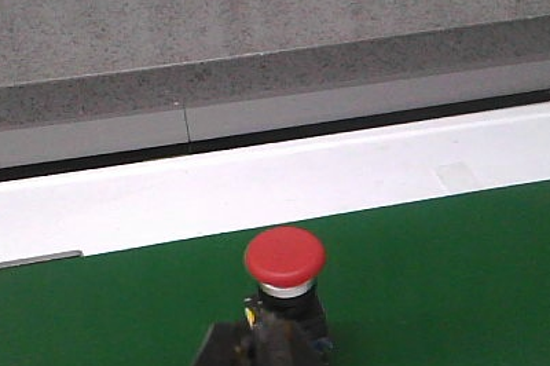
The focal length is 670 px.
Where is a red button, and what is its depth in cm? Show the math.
Position in the image: (283, 256)
Endpoints: (245, 256), (325, 256)
Span in pixels = 325 − 245 = 80 px
Physical span ≈ 3.9 cm
Distance from the camera = focal length × physical span / span in pixels = 670 × 3.9 / 80 = 32.7 cm
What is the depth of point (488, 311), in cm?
37.7
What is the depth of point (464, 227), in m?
0.433
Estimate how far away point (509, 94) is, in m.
0.663
